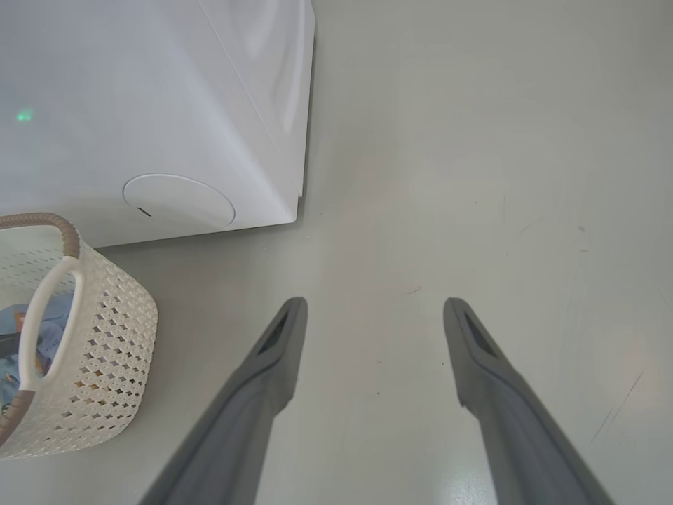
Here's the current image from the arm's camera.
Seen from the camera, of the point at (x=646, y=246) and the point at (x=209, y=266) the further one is the point at (x=209, y=266).
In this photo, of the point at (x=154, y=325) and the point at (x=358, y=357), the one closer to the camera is the point at (x=358, y=357).
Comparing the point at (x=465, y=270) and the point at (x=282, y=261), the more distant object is the point at (x=282, y=261).
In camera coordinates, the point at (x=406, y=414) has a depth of 30.7 centimeters.
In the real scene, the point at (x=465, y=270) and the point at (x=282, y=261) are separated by 20.6 centimeters, point to point.
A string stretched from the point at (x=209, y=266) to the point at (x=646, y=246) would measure 47.6 centimeters.
